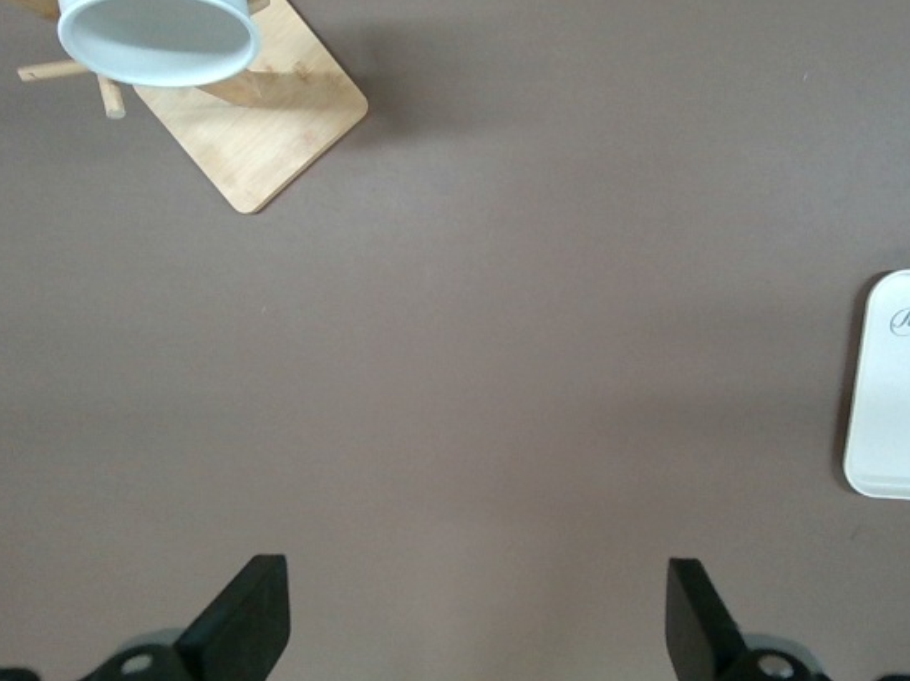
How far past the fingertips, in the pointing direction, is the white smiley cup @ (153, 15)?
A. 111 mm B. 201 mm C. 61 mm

B

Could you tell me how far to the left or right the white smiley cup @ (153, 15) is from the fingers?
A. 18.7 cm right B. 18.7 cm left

B

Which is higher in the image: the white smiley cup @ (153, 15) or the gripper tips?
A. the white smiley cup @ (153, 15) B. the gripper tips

A

